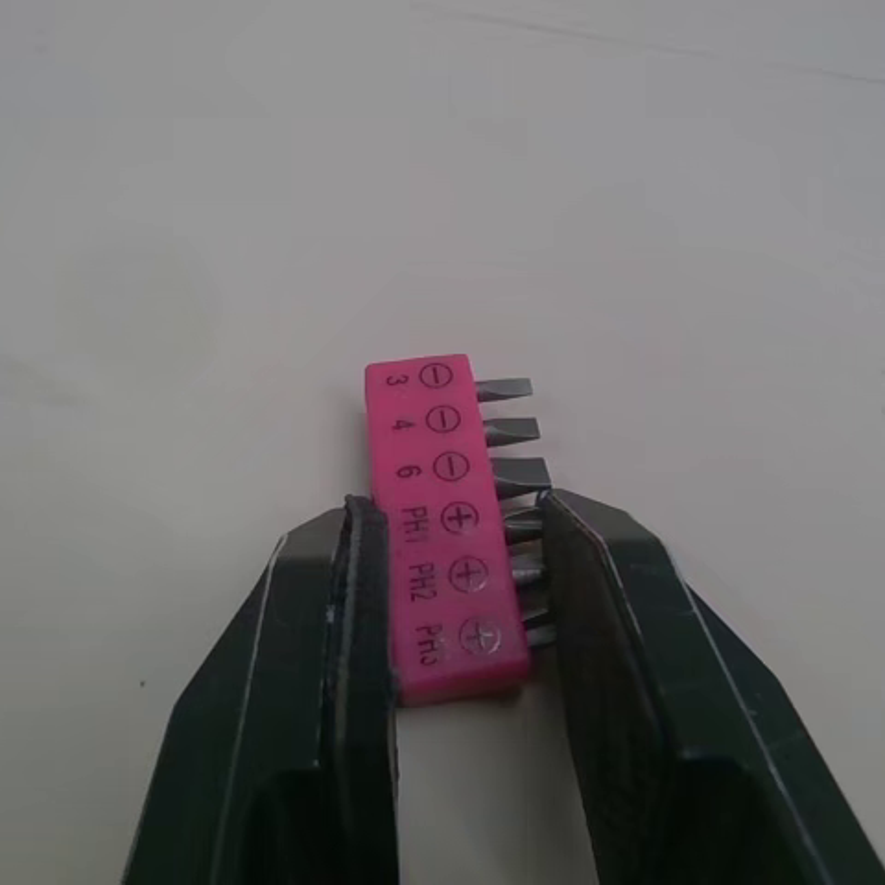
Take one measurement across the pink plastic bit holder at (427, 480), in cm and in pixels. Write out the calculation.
True size ~ 4.7 cm
Edge pixels: (405, 359), (468, 694)
Size in pixels = sqrt((468 - 405)**2 + (694 - 359)**2) = 341 px
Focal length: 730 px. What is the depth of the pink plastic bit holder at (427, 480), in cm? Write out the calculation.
Depth = focal length * true size / size in pixels = 730 * 4.7 / 341 = 10.1 cm
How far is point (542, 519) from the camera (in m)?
0.099
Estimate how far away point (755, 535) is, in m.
0.104
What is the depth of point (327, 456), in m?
0.110
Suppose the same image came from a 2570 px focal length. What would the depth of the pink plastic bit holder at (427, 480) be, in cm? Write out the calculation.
Depth = focal length * true size / size in pixels = 2570 * 4.7 / 341 = 35.4 cm
